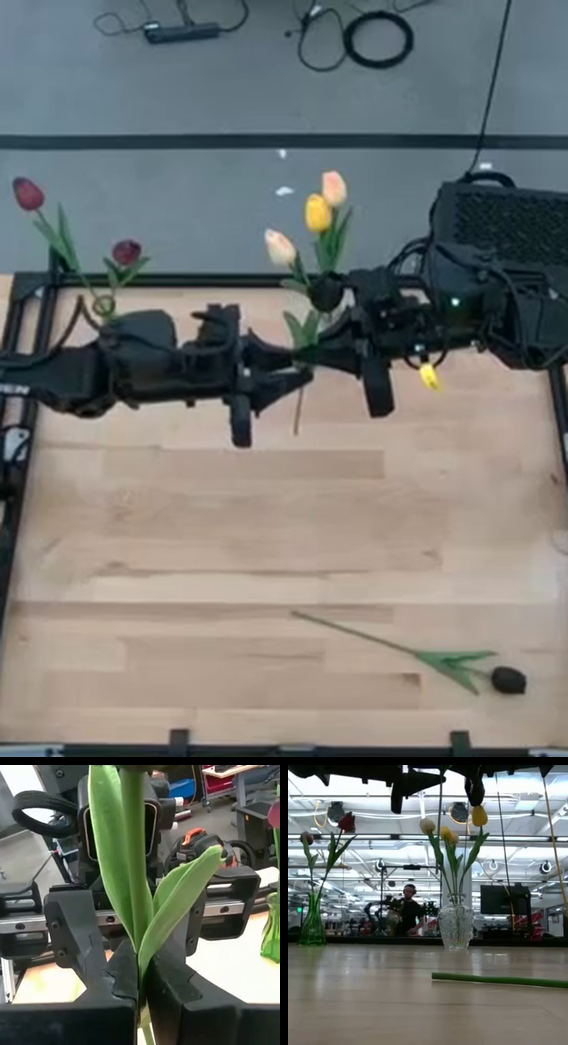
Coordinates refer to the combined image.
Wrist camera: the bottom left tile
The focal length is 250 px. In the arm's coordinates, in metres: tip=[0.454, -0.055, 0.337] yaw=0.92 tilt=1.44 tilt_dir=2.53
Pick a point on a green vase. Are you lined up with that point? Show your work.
Green vase: pixel (278, 933)
Going straight down, the gripper lands at: (144, 949)
Offset right in the picture ≈ 0.200 m
Offset up in the picture ≈ 0.284 m
Picture right, in the arm's axes = (cos(yaw), sin(yaw)) = (cos(0.92), sin(0.92)) = (0.606, 0.796)
Picture up, in the arm's axes = (-sin(yaw), cos(yaw)) = (-0.796, 0.606)
Move = offset right · picture right + offset up · picture up = 0.200 · (0.606, 0.796) + 0.284 · (-0.796, 0.606) = (-0.105, 0.331) m
Goal = tip + move = (0.454, -0.055) + (-0.105, 0.331) = (0.349, 0.276) m
Length of the move = √((-0.105)² + 0.331²) = 0.347 m
Lined up (within 0.02 m)? 0.347 ≥ 0.02, so no
